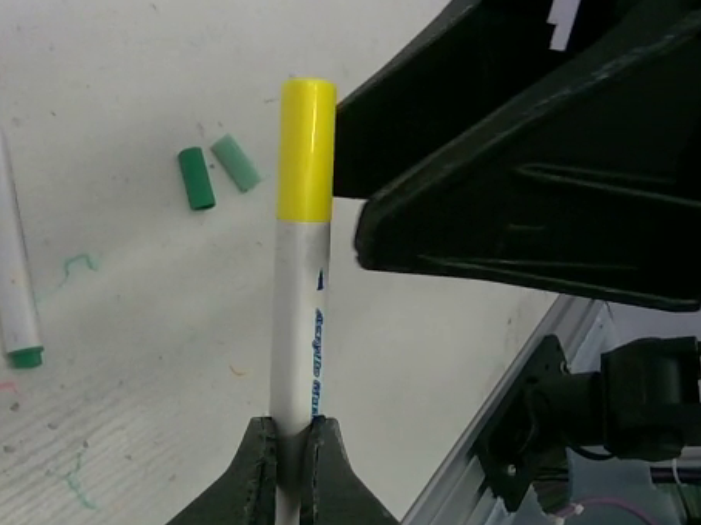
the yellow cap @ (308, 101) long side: 0.03 m
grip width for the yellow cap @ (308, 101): 0.01 m
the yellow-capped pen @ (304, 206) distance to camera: 0.13 m
